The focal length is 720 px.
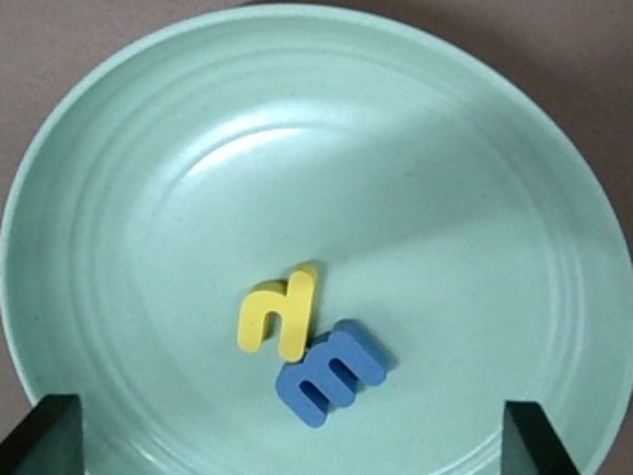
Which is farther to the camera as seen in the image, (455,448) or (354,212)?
(455,448)

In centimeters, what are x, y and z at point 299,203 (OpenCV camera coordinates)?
(-0.5, -1.1, 23.2)

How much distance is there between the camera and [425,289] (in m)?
0.234

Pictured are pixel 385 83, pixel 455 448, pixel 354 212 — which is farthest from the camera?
pixel 455 448

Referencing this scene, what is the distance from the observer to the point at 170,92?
8.60 inches

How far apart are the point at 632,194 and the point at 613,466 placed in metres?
0.099

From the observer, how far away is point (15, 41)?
235 millimetres

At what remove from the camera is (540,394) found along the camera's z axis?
0.233 m

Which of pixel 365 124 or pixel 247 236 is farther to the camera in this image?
pixel 247 236

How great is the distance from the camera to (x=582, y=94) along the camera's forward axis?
0.206 m

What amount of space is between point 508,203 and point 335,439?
107 millimetres

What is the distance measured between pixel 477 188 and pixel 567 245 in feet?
0.102

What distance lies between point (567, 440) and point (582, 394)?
16 mm

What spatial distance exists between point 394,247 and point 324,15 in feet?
0.262

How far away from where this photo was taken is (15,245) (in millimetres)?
234

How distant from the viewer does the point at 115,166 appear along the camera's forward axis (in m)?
0.234

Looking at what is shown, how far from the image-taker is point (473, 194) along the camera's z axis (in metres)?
0.218

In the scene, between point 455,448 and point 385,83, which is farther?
point 455,448

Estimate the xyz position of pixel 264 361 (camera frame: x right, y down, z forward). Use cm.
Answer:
(-1.8, 4.3, 25.6)

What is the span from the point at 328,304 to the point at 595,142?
0.328 feet

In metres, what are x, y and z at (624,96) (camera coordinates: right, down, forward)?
(0.091, -0.041, 0.204)

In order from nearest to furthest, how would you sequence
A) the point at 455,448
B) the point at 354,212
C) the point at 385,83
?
the point at 385,83
the point at 354,212
the point at 455,448

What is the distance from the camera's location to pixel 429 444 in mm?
254
